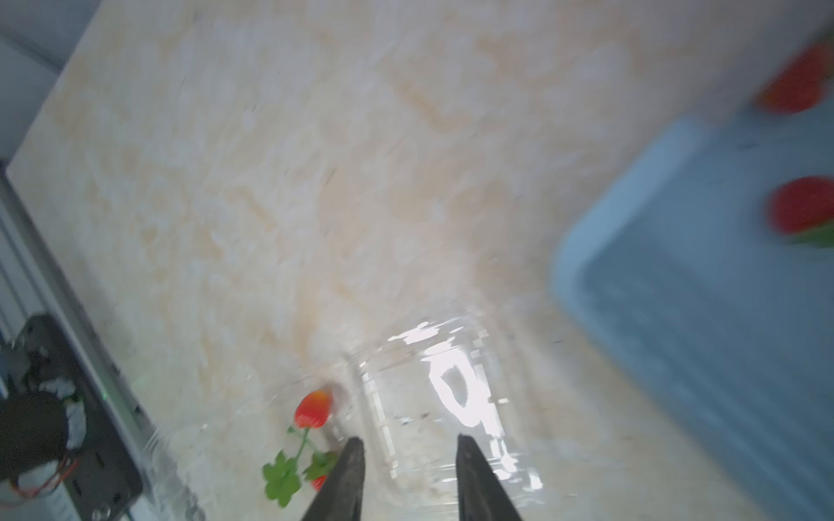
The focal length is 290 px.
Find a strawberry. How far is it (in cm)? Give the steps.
Pixel: (314, 407)
Opposite edges: (298, 407), (329, 411)
Size in pixels = √((329 - 298)² + (411 - 407)²) = 31 px
Real size ≈ 2.0 cm
Depth = focal length × real size / size in pixels = 290 × 2.0 / 31 = 18.7 cm
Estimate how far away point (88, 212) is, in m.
0.278
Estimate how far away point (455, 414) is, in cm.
18.4
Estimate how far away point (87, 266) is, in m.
0.278
